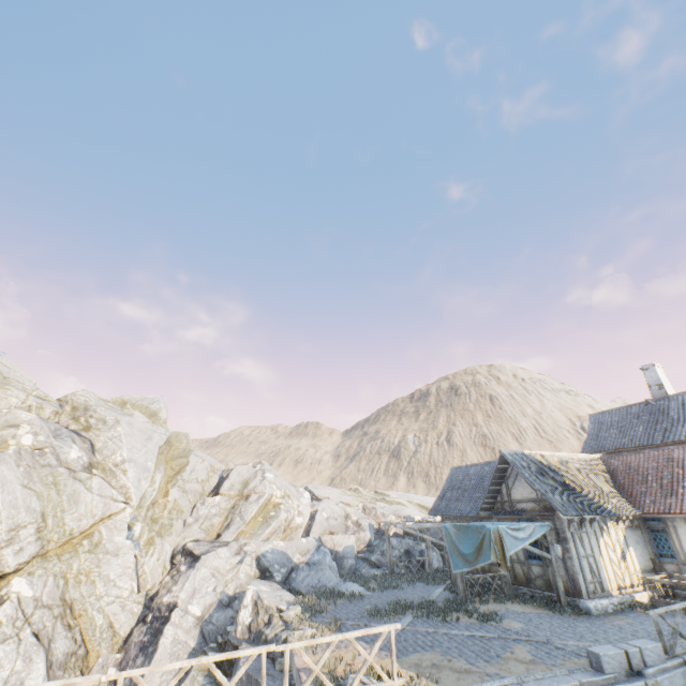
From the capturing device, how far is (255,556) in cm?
1958

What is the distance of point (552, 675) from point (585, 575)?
7.50 meters

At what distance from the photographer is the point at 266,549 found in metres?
20.1

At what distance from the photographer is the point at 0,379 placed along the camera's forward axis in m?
21.1

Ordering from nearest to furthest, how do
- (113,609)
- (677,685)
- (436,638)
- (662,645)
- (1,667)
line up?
(677,685) → (662,645) → (436,638) → (1,667) → (113,609)

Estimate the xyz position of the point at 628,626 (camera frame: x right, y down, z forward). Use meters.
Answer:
(9.88, 9.80, 11.86)

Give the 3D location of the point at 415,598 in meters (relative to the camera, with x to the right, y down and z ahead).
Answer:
(3.40, 12.03, 16.14)

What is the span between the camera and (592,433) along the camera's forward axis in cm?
2491

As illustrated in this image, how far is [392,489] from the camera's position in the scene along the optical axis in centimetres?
7506

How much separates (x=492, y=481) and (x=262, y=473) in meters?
16.8

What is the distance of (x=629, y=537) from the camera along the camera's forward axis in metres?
16.0

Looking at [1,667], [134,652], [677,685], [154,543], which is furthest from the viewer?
[154,543]

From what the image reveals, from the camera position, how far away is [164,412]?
2745 cm

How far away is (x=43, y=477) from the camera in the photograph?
17.3 metres

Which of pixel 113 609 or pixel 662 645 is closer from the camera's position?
pixel 662 645

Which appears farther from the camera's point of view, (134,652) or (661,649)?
(134,652)

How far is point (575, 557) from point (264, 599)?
1311 centimetres

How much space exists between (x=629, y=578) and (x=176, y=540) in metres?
23.1

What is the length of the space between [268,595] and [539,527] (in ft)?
39.4

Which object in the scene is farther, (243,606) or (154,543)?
(154,543)

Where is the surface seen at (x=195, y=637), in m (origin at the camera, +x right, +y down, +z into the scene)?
(-6.68, 13.34, 15.55)

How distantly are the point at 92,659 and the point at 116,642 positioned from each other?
36.0 inches

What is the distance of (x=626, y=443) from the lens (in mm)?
21984
